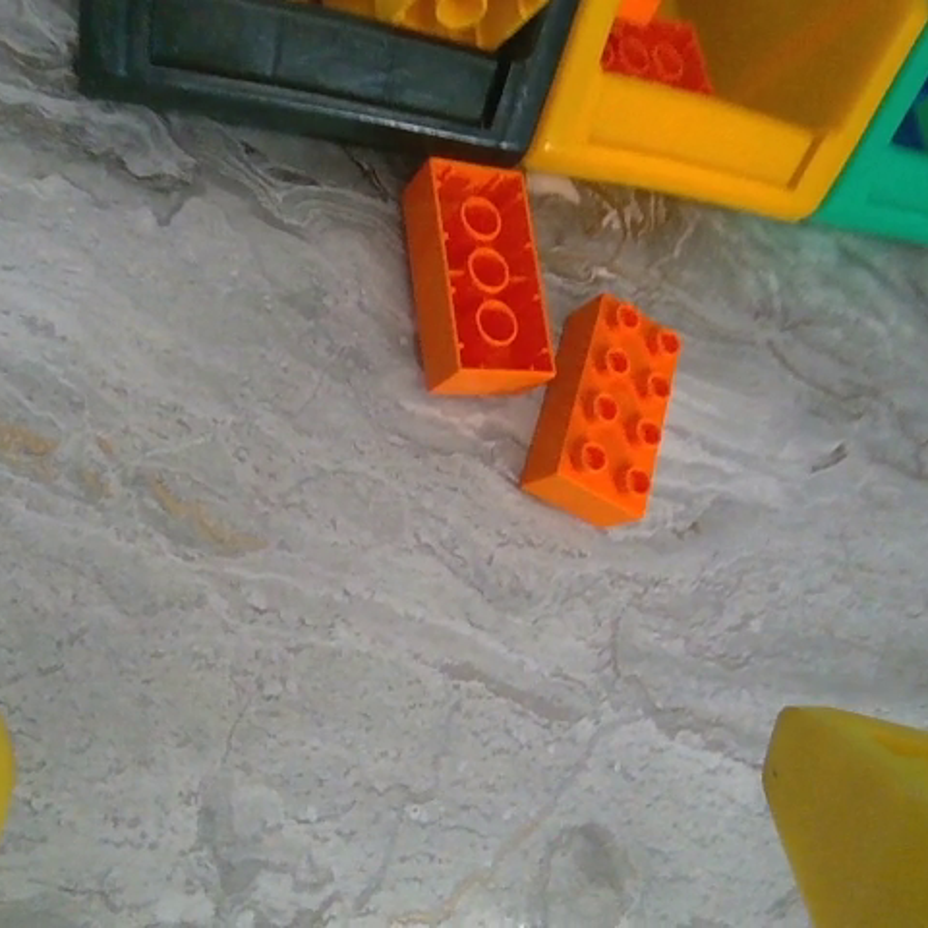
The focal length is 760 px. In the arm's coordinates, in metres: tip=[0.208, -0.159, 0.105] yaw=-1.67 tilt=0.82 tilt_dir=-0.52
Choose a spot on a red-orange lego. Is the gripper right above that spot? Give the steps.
Red-orange lego: at (592, 455)
Where the gripper would land: (225, 718)
Error right in the picture ≈ 0.095 m
Error up in the picture ≈ 0.070 m
Picture right, in the arm's axes = (cos(yaw), sin(yaw)) = (cos(-1.67), sin(-1.67)) = (-0.099, -0.995)
Picture up, in the arm's axes = (-sin(yaw), cos(yaw)) = (0.995, -0.099)
Move = error right × picture right + error up × picture up = 0.095 × (-0.099, -0.995) + 0.070 × (0.995, -0.099) = (0.060, -0.101) m
Target = tip + move = (0.208, -0.159) + (0.060, -0.101) = (0.268, -0.260) m
Length of the move = √(0.060² + (-0.101)²) = 0.117 m
Lined up (within 0.02 m)? 0.117 ≥ 0.02, so no
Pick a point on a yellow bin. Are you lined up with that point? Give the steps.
Yellow bin: at (803, 68)
Where the gripper would land: (225, 718)
Error right in the picture ≈ 0.176 m
Error up in the picture ≈ 0.210 m
Picture right, in the arm's axes = (cos(yaw), sin(yaw)) = (cos(-1.67), sin(-1.67)) = (-0.099, -0.995)
Picture up, in the arm's axes = (-sin(yaw), cos(yaw)) = (0.995, -0.099)
Move = error right × picture right + error up × picture up = 0.176 × (-0.099, -0.995) + 0.210 × (0.995, -0.099) = (0.192, -0.196) m
Target = tip + move = (0.208, -0.159) + (0.192, -0.196) = (0.400, -0.355) m
Length of the move = √(0.192² + (-0.196)²) = 0.274 m
Lined up (within 0.02 m)? 0.274 ≥ 0.02, so no
